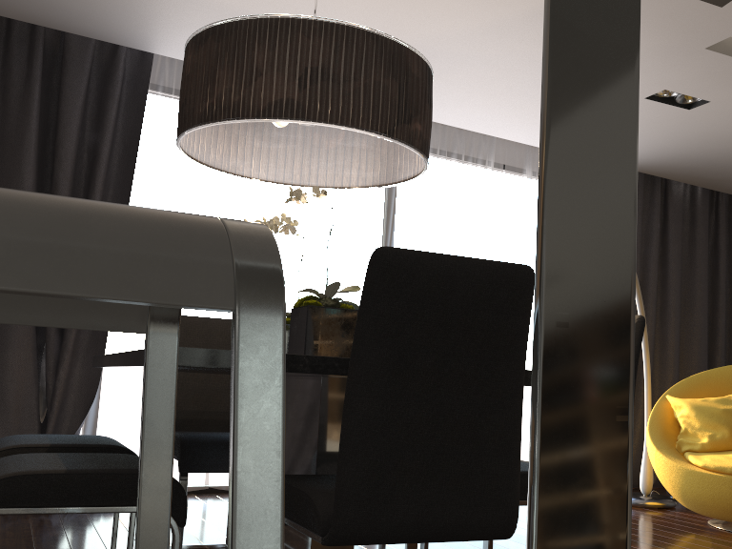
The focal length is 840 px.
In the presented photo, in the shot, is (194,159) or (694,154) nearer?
(194,159)

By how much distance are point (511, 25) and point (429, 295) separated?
2848 mm

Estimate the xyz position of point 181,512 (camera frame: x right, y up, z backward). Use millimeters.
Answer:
(-416, -538, -1933)

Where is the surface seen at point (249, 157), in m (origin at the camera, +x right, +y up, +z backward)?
(-0.38, 0.38, -2.78)

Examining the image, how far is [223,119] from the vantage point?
7.84ft

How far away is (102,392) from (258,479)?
4795 millimetres

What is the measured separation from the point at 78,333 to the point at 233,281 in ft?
15.2

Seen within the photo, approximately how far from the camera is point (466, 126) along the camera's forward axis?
5.70m

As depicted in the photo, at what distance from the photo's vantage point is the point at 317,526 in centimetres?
162

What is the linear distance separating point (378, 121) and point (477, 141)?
411 centimetres

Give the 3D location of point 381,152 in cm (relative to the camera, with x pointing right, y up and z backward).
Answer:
(5, 38, -261)

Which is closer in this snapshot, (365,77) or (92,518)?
(365,77)

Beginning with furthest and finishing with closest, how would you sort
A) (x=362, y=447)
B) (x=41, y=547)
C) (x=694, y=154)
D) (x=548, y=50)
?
(x=694, y=154)
(x=41, y=547)
(x=362, y=447)
(x=548, y=50)

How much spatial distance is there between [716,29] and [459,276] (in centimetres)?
301

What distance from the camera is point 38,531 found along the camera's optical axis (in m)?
3.79

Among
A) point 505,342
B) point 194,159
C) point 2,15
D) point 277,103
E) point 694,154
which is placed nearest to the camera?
point 505,342

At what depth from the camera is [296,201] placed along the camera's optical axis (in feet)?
7.76

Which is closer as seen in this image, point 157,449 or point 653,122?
point 157,449

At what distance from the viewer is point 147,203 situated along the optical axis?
17.2 feet

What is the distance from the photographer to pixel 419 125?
2559 millimetres

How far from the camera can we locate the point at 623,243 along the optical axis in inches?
18.9

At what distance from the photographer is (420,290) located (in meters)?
1.61

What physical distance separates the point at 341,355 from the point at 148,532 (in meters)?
1.54
